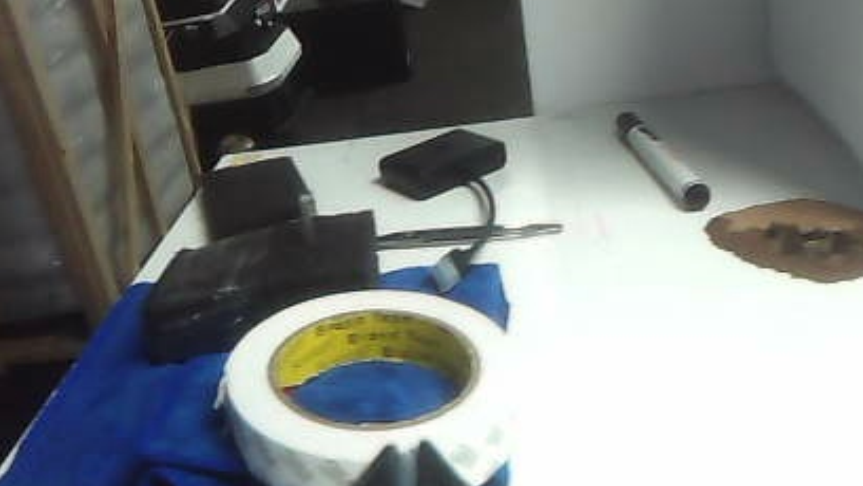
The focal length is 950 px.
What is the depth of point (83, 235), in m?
2.001
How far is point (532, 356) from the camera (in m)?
0.427
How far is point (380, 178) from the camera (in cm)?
64.1
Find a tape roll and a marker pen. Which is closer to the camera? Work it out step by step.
Tape roll: at (304, 455), depth ~ 31.5 cm
Marker pen: at (665, 165), depth ~ 56.4 cm
Depths: 31.5 < 56.4
Closer to the camera: tape roll
